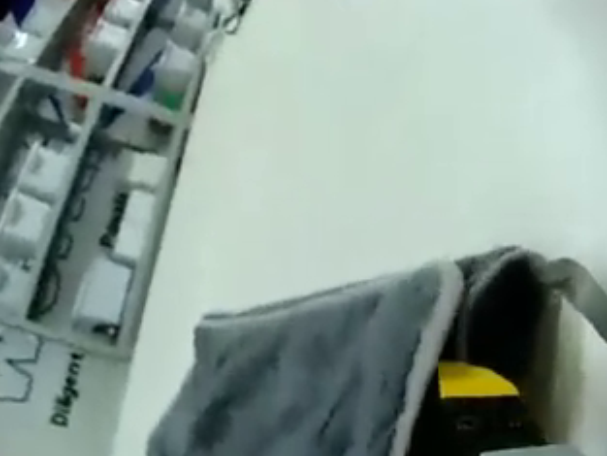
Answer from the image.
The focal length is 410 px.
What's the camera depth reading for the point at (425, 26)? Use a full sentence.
The camera sees the point at (425, 26) at a depth of 22.9 centimetres.
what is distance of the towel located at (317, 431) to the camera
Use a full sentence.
As far as I can tell, the towel located at (317, 431) is 16.7 centimetres from the camera.
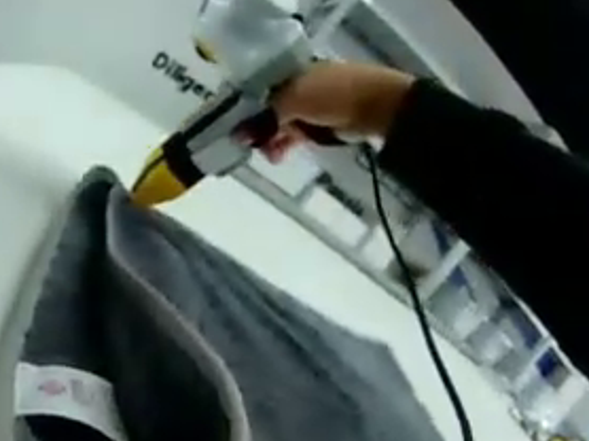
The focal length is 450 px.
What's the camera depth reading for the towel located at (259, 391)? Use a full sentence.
The camera sees the towel located at (259, 391) at a depth of 22.0 centimetres.
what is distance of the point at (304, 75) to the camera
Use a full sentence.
As far as I can tell, the point at (304, 75) is 32.2 centimetres from the camera.
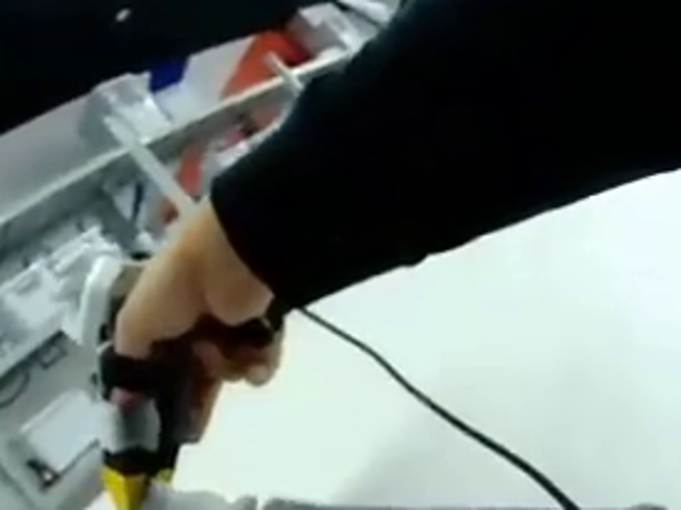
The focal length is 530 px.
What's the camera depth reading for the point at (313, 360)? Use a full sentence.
The camera sees the point at (313, 360) at a depth of 85.2 centimetres.
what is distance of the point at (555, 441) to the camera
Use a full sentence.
As far as I can tell, the point at (555, 441) is 29.6 centimetres from the camera.
